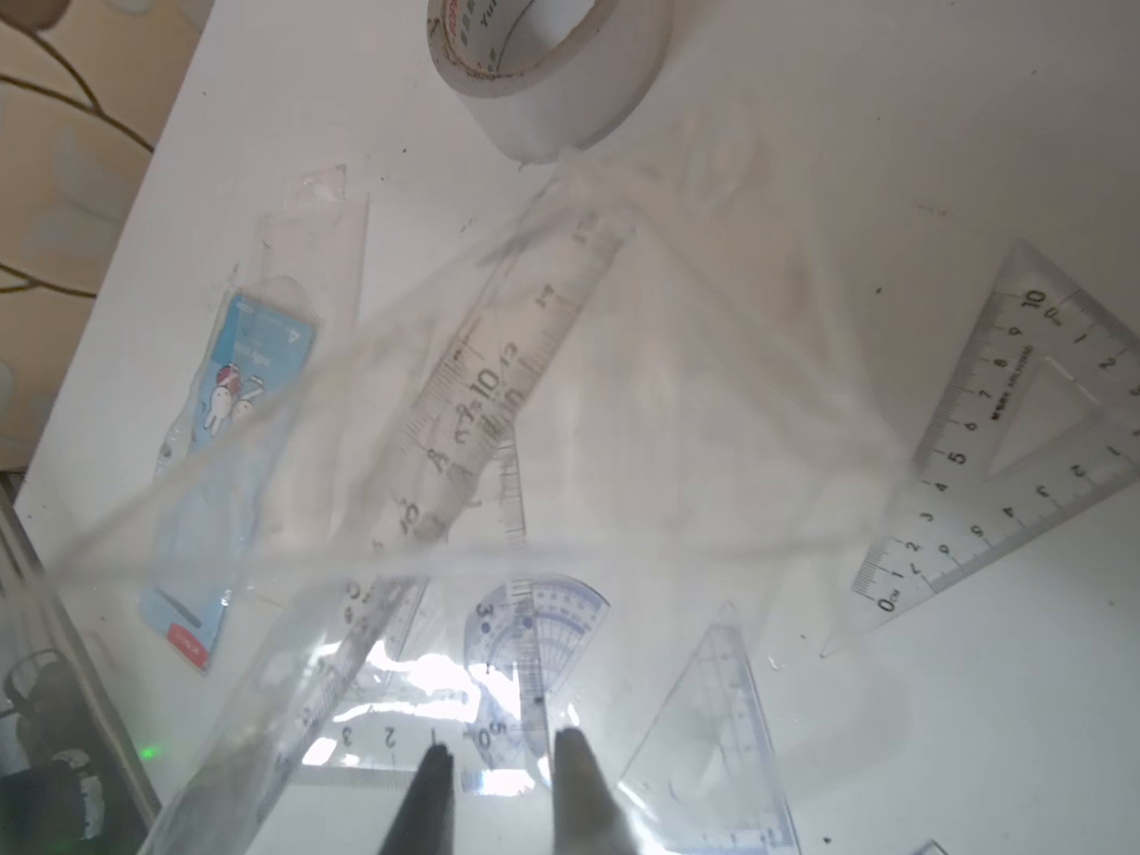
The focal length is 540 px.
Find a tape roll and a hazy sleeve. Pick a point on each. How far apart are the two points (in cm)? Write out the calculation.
Tape roll: at (542, 73), depth ≈ 20.5 cm
Hazy sleeve: at (707, 348), depth ≈ 21.1 cm
Gap in the image plane ≈ 11.7 cm
Depth gap = 21.1 - 20.5 = 0.6 cm
Straight-line distance = sqrt(gap in the image plane^2 + depth gap^2) = sqrt(11.7^2 + 0.6^2) = 11.7 cm
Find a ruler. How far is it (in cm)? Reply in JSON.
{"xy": [493, 372], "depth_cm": 25.6}
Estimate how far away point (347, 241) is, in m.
0.309
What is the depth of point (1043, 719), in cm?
15.8
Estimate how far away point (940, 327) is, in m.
0.177
